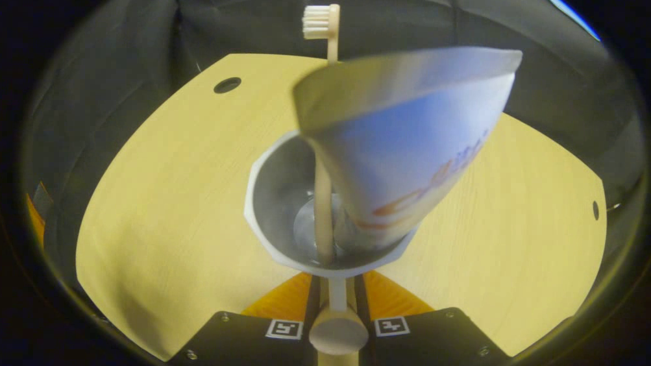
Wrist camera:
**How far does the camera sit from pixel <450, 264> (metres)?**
about 0.168 m

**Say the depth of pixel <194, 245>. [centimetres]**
about 18.8 cm

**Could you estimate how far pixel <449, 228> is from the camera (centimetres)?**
about 18.7 cm

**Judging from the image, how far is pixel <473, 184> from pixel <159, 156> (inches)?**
about 17.7 in

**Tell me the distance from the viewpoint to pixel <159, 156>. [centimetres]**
about 25.3 cm

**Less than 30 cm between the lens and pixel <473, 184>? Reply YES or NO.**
YES

